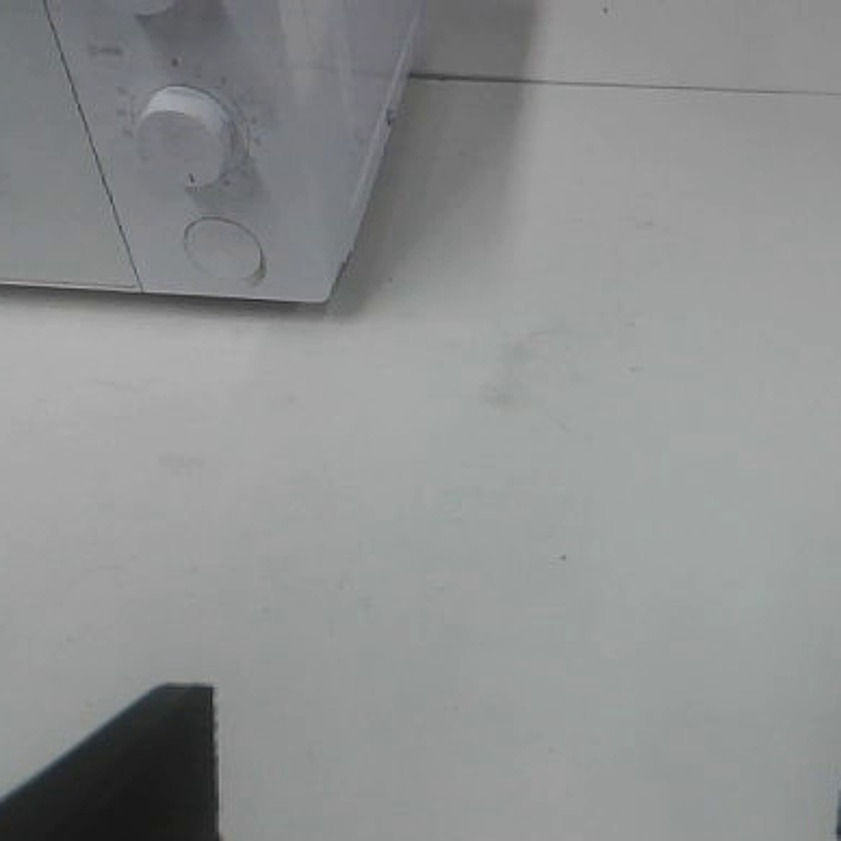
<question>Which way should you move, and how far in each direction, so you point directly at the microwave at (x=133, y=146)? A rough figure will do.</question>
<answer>left 161 mm, up 39 mm</answer>
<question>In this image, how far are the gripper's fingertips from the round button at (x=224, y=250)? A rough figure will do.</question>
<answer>approximately 428 mm</answer>
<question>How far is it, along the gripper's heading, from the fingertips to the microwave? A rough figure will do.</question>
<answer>approximately 387 mm</answer>
